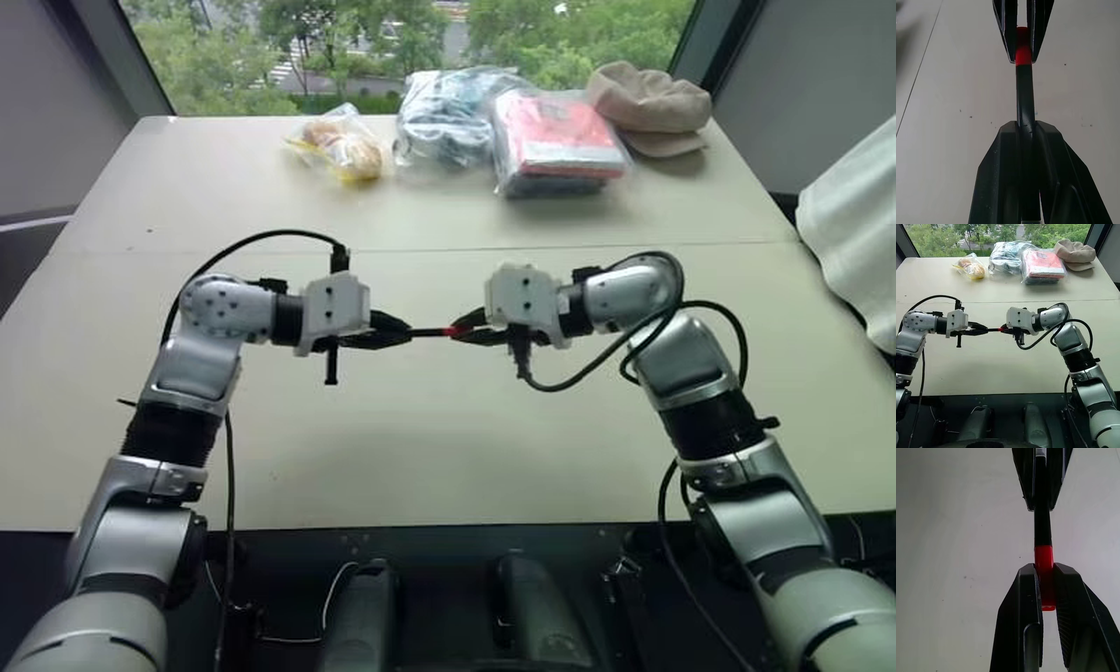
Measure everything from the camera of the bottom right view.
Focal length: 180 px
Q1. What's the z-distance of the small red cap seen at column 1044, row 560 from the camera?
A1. ~9 cm.

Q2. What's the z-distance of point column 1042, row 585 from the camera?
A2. ~9 cm.

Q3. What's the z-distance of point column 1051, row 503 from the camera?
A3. ~10 cm.

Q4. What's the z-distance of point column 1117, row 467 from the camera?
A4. ~31 cm.

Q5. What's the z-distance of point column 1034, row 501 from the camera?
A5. ~10 cm.

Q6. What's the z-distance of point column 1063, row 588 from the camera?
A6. ~7 cm.

